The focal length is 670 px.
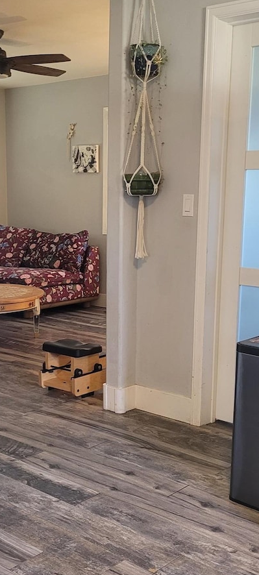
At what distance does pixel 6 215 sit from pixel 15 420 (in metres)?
5.17

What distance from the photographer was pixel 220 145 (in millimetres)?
3384

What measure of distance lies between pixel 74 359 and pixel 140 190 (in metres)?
1.17

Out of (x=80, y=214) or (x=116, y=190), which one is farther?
(x=80, y=214)

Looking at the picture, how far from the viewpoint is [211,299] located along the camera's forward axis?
11.4 ft

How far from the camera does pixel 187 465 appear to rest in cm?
306

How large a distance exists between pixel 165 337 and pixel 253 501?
120 centimetres

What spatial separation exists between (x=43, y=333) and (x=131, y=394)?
84.2 inches

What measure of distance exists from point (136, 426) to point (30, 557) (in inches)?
53.7

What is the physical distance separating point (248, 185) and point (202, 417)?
4.06ft

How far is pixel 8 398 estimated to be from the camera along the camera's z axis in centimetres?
400

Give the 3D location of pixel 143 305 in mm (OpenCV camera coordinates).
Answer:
(79, 104, 3738)

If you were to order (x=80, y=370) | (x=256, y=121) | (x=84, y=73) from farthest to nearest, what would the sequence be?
1. (x=84, y=73)
2. (x=80, y=370)
3. (x=256, y=121)

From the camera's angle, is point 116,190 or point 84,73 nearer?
point 116,190

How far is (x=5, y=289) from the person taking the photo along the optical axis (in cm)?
568

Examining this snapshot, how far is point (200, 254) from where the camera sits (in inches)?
135

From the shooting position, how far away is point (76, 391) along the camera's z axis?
157 inches

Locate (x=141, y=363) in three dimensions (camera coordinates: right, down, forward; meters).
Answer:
(0.07, 0.43, 3.78)

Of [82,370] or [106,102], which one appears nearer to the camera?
[82,370]

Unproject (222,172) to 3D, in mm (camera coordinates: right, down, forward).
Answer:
(470, -580, 3420)

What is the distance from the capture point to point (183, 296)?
3544 mm

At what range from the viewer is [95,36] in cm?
539

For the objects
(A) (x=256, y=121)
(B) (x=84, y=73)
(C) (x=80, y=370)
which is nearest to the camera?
(A) (x=256, y=121)
